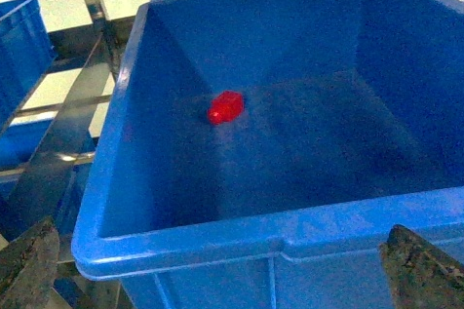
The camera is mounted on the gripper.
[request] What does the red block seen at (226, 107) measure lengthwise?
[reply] Approximately 6.4 centimeters
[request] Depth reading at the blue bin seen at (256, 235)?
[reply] Approximately 19.9 centimeters
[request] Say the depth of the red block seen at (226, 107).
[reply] Approximately 60.2 centimeters
